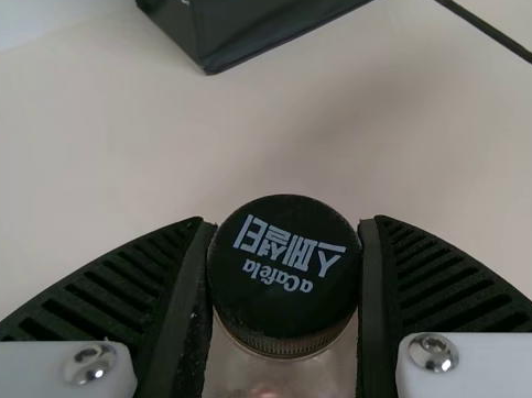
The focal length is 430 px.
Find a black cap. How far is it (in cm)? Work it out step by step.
Location: (285, 255)
Opposite edges: (284, 195), (284, 357)
Apparent size = 357 - 195 = 162 px
Actual size ~ 4.1 cm
Distance = focal length * actual size / apparent size = 430 * 4.1 / 162 = 10.9 cm
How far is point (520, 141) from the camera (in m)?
0.385
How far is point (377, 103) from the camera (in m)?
0.397
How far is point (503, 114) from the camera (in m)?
0.402
